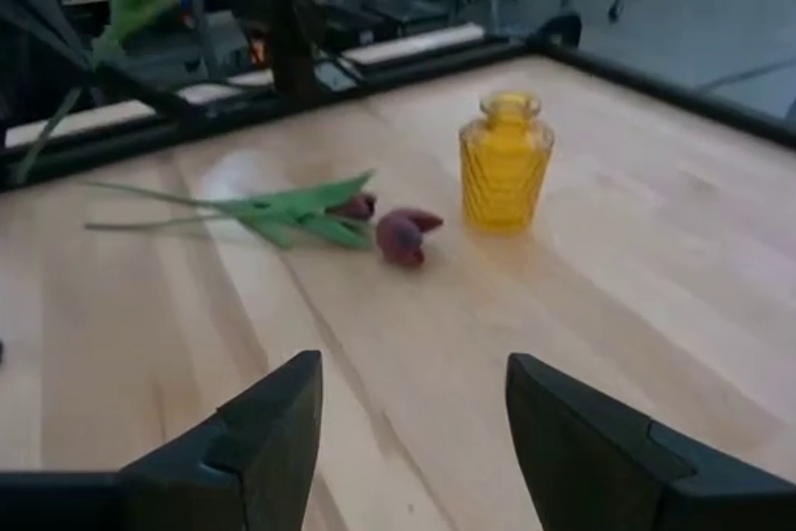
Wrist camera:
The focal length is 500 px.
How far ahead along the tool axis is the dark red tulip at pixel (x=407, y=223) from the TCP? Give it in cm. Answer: 28.0cm
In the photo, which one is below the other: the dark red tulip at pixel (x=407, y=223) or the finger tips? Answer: The finger tips
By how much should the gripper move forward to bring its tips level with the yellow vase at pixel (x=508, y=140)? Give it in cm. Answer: 29.6cm
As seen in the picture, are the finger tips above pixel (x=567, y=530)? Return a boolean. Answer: True
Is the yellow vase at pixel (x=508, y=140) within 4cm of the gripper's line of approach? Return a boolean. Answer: False
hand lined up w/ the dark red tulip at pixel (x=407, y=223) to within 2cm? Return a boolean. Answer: False
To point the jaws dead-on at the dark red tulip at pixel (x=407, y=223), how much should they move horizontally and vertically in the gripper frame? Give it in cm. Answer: 1.7cm to the right, 3.7cm down
